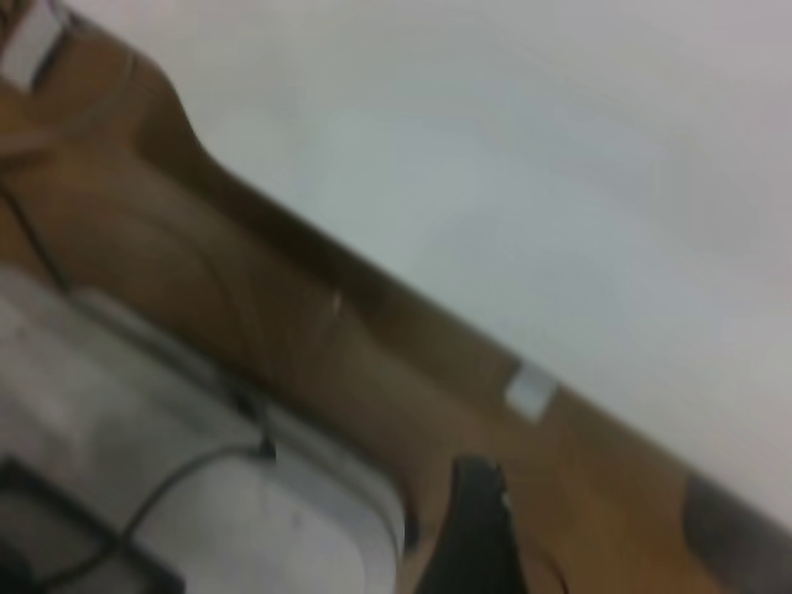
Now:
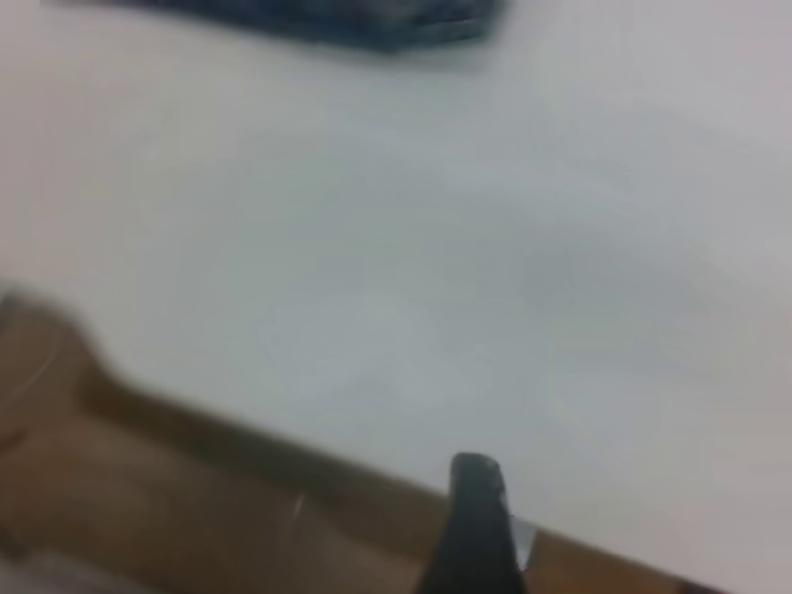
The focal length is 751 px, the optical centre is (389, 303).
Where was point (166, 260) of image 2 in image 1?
[264, 43]
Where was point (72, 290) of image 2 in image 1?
[158, 57]
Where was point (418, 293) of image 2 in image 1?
[536, 140]
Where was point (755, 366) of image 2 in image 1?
out of view
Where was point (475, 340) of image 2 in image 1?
[586, 206]
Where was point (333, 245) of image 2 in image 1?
[452, 64]
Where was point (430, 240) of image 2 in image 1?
[562, 80]
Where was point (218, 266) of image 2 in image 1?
[320, 63]
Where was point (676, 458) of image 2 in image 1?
[769, 374]
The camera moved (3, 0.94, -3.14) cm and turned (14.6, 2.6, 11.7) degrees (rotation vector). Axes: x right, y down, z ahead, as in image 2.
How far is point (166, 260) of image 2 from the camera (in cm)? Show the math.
Same point in image 1: (264, 43)
Lens distortion: small
Without the rotation = (264, 43) rotated by (-14.6, -2.6, -11.7) degrees = (206, 274)
Parallax in x = 206 - 166 = 40 px
Pixels from centre = 206 - 389 = -183 px
Depth = (focal length · move right - pixels from centre · move ahead) / parallax = (751 · 3 - (-183) · (-3.14)) / 40 = (2253 - 574.62) / 40 = 1678.38 / 40 = 42.0 cm
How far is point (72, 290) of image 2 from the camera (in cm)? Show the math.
Same point in image 1: (158, 57)
Lens distortion: small
Without the rotation = (158, 57) rotated by (-14.6, -2.6, -11.7) degrees = (105, 306)
Parallax in x = 105 - 72 = 33 px
Pixels from centre = 105 - 389 = -284 px
Depth = (focal length · move right - pixels from centre · move ahead) / parallax = (751 · 3 - (-284) · (-3.14)) / 33 = (2253 - 891.76) / 33 = 1361.24 / 33 = 41.2 cm
